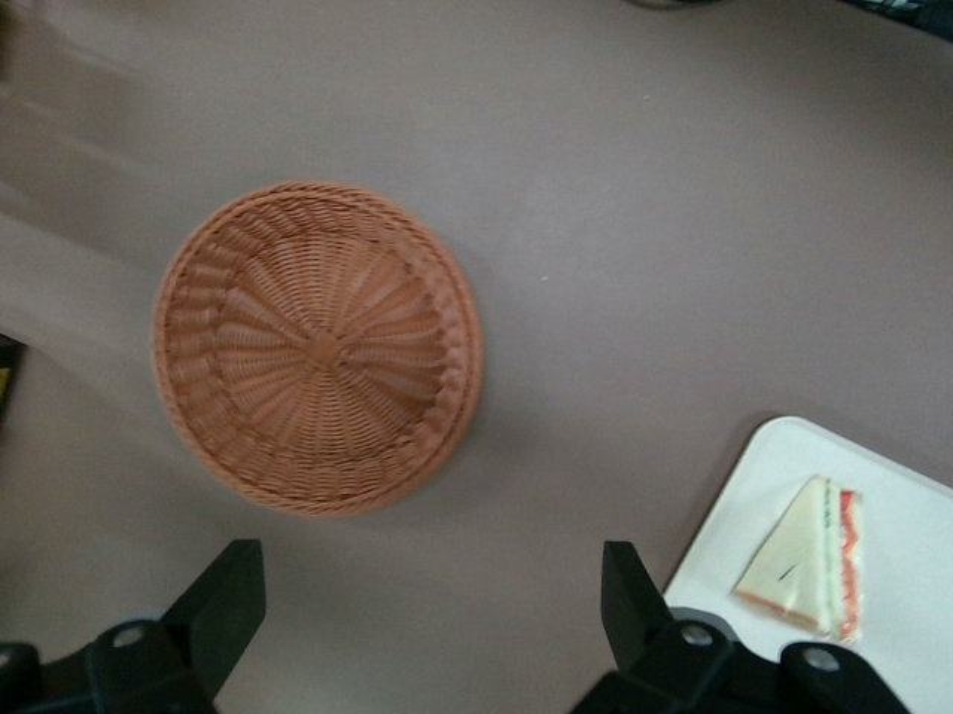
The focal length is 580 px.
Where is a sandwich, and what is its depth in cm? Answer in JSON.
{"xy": [804, 558], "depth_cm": 54.6}
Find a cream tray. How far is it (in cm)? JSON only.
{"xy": [909, 491], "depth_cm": 54.2}
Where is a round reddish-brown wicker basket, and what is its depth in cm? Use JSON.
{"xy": [316, 347], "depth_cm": 54.3}
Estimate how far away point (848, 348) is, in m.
0.530
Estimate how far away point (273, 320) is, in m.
0.544
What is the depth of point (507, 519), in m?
0.568
